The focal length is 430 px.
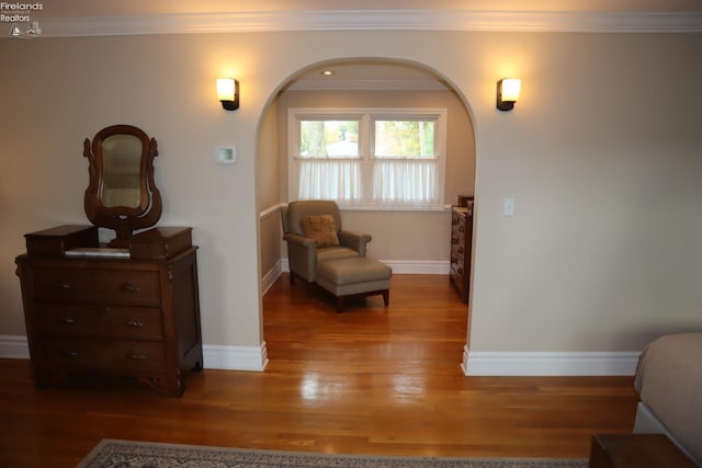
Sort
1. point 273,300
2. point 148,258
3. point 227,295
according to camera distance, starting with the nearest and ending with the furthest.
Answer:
point 148,258 → point 227,295 → point 273,300

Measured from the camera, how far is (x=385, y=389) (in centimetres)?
288

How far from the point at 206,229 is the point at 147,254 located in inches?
18.7

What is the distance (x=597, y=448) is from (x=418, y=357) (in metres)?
1.64

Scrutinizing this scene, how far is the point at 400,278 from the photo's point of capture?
551 centimetres

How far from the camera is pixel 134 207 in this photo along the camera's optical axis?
9.47 ft

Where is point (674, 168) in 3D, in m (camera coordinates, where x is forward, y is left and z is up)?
(2.83, -2.11, 0.43)

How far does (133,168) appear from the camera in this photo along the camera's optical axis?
2.89m

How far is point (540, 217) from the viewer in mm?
2904

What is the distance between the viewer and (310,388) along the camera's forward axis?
9.47 feet

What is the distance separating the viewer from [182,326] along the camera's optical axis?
281 centimetres

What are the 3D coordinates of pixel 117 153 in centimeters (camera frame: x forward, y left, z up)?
(290, 156, 54)

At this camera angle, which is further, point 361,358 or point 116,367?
point 361,358

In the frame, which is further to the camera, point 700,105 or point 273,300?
point 273,300

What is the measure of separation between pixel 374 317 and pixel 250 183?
1928mm

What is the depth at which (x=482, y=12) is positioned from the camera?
2646mm

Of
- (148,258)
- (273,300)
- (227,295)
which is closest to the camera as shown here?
(148,258)

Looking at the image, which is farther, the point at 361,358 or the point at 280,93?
the point at 280,93

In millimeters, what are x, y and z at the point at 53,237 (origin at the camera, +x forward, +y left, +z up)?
(2676, 1839, -20)

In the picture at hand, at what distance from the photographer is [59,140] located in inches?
118

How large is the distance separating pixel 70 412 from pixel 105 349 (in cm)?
39

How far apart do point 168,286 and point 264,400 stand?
934 millimetres

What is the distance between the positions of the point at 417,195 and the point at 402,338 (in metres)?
2.33
